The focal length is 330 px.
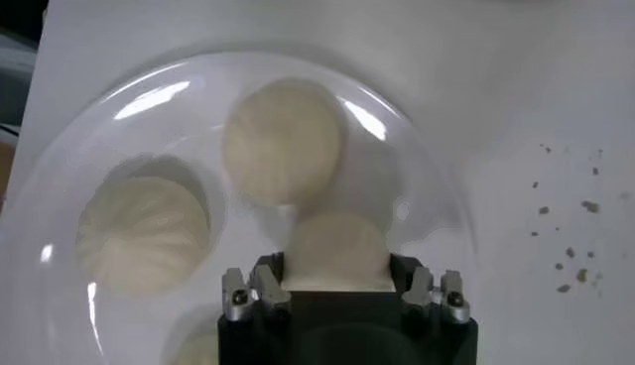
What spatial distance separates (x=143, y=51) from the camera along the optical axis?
9.56 inches

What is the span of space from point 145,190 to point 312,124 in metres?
0.114

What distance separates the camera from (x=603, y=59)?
0.273 meters

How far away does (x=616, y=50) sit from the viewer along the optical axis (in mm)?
274

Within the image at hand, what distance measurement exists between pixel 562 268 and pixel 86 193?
36.6 centimetres

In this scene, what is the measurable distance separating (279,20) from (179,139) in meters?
0.120

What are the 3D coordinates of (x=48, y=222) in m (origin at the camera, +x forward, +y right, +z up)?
(0.215, -0.183, -0.026)

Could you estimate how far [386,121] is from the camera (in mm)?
231

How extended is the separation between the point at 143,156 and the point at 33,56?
0.740 meters

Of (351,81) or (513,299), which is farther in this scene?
(513,299)

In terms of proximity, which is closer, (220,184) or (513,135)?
(220,184)

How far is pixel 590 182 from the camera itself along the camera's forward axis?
0.879 feet

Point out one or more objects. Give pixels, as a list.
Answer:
- held baozi (335,248)

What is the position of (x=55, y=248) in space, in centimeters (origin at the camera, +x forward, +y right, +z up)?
(21.9, -18.2, -4.4)

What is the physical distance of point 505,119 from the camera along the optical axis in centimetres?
26.4

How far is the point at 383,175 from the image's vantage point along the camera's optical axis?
24.1cm

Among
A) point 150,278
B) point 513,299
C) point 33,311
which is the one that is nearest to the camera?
point 150,278

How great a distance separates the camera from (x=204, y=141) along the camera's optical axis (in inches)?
9.25
